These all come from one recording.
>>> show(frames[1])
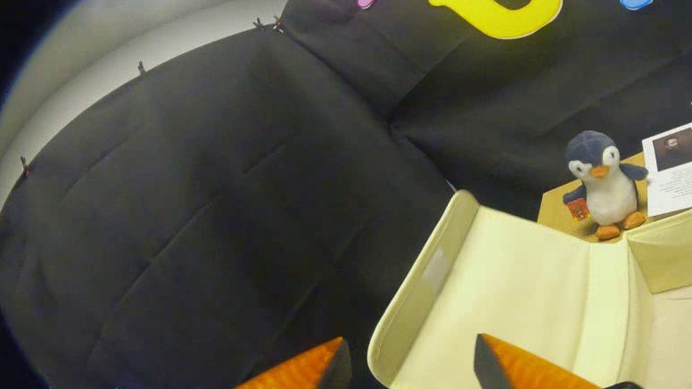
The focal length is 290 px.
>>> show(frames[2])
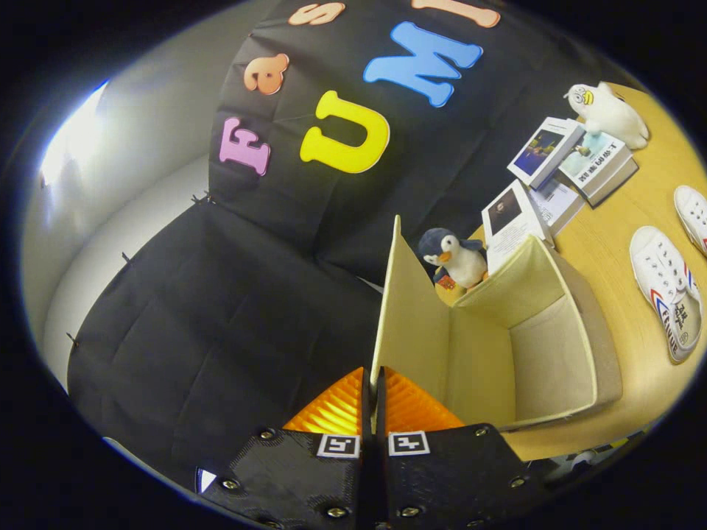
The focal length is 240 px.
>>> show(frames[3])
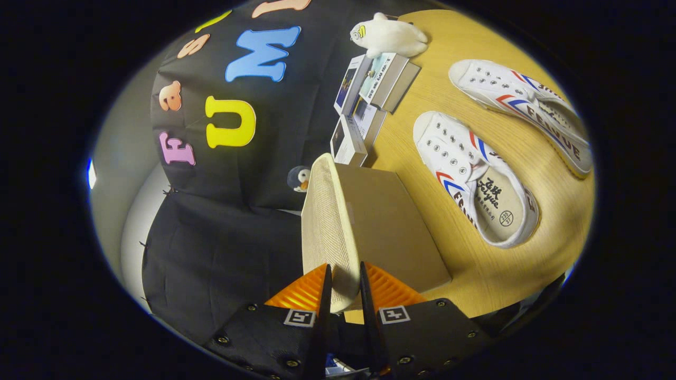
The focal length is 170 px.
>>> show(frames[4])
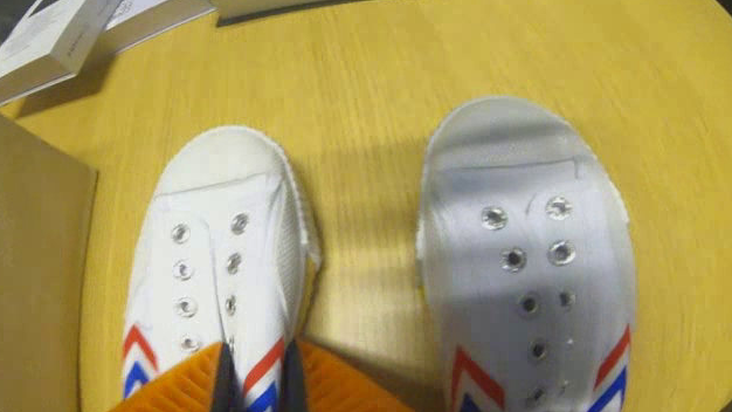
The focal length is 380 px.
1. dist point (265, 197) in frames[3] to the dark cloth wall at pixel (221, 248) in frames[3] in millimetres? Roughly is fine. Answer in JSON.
{"estimate_mm": 518}
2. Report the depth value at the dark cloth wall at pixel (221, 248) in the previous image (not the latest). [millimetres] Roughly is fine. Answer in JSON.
{"estimate_mm": 783}
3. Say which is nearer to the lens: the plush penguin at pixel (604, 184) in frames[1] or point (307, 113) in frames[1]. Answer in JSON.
{"estimate": "plush penguin at pixel (604, 184) in frames[1]"}
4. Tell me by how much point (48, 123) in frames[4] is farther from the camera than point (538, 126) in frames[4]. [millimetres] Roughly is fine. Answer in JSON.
{"estimate_mm": 137}
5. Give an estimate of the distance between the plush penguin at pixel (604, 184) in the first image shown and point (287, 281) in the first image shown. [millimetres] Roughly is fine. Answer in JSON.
{"estimate_mm": 714}
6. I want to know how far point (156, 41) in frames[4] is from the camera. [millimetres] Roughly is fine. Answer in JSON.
{"estimate_mm": 280}
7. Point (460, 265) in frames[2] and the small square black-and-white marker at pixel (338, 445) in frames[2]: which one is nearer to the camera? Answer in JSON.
{"estimate": "small square black-and-white marker at pixel (338, 445) in frames[2]"}
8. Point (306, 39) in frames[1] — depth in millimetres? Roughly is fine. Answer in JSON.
{"estimate_mm": 983}
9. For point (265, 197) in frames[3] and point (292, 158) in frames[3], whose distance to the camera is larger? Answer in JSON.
{"estimate": "point (265, 197) in frames[3]"}
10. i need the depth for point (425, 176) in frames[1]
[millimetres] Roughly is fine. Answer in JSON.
{"estimate_mm": 1001}
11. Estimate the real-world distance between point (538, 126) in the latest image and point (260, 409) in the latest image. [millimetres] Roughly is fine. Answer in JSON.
{"estimate_mm": 156}
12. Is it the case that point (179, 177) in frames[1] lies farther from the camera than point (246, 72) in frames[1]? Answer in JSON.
{"estimate": false}
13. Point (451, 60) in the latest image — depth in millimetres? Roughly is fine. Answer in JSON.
{"estimate_mm": 215}
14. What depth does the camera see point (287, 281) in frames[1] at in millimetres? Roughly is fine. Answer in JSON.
{"estimate_mm": 661}
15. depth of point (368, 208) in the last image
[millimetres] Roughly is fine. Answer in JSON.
{"estimate_mm": 191}
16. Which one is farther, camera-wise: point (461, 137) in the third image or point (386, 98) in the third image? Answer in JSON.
{"estimate": "point (386, 98) in the third image"}
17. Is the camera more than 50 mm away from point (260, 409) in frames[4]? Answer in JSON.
{"estimate": true}
